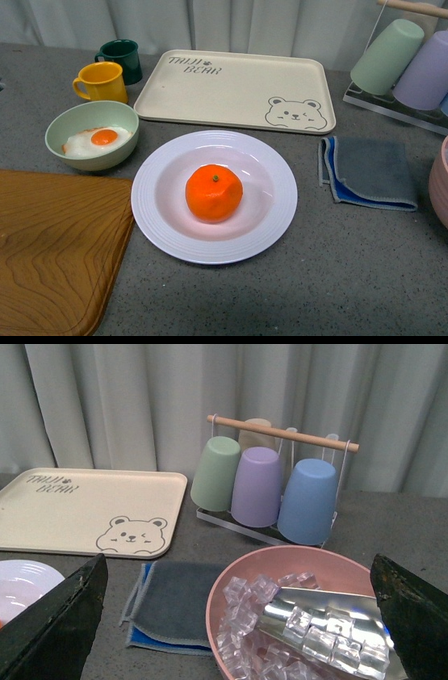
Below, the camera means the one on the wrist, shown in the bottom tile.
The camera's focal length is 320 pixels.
Along the tool axis, the pink bowl seen at [226, 594] sits beyond the tool tip by 0.169 m.
